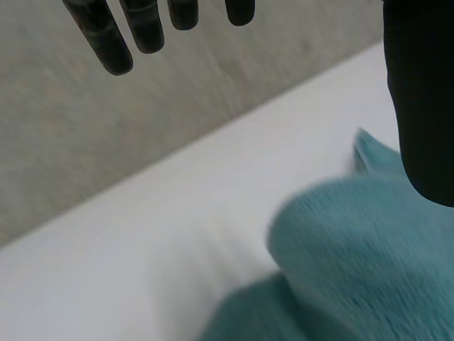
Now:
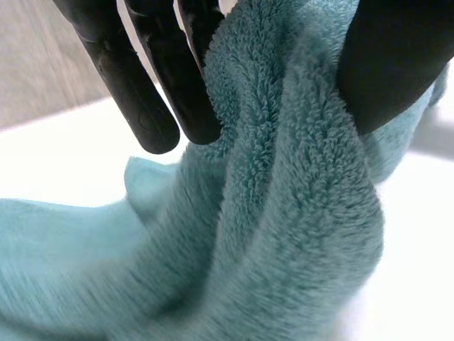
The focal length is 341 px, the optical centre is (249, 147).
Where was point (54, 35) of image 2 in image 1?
[215, 53]
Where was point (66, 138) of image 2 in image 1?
[247, 151]
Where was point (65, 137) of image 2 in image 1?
[246, 150]
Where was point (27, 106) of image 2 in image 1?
[197, 123]
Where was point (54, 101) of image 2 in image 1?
[218, 116]
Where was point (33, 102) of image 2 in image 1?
[202, 119]
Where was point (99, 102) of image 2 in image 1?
[256, 111]
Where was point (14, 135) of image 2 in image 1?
[194, 153]
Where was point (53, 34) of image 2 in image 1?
[213, 53]
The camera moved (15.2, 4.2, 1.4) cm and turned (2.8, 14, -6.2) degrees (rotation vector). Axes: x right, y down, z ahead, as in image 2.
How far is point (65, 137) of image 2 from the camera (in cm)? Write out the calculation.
Same point in image 1: (246, 150)
Lens distortion: small
With the camera's turn undone = (246, 150) rotated by (-2.8, -14, 6.2) degrees = (160, 162)
Parallax in x = 160 - 65 = 95 px
Pixels from centre = 160 - 249 = -89 px
Depth = (focal length * move right - pixels from centre * move ahead) / parallax = (341 * 15.2 - (-89) * 1.4) / 95 = (5183.2 - (-124.6)) / 95 = 5307.8 / 95 = 55.9 cm
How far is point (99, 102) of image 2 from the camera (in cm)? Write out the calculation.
Same point in image 1: (256, 111)
Lens distortion: small
With the camera's turn undone = (256, 111) rotated by (-2.8, -14, 6.2) degrees = (175, 124)
Parallax in x = 175 - 99 = 76 px
Pixels from centre = 175 - 249 = -74 px
Depth = (focal length * move right - pixels from centre * move ahead) / parallax = (341 * 15.2 - (-74) * 1.4) / 76 = (5183.2 - (-103.6)) / 76 = 5286.8 / 76 = 69.6 cm
